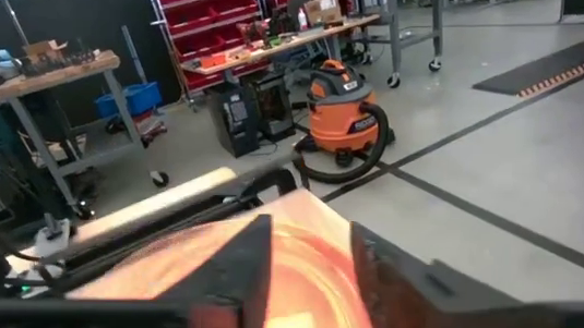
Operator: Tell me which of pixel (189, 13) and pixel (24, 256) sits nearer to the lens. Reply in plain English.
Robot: Pixel (24, 256), by the look of it.
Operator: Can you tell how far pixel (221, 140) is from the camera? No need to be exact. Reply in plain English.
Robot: Depth: 2.9 m.
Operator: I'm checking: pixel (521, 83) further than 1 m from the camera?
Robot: Yes.
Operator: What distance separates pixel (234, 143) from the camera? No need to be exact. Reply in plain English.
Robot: Looks like 2.7 m.
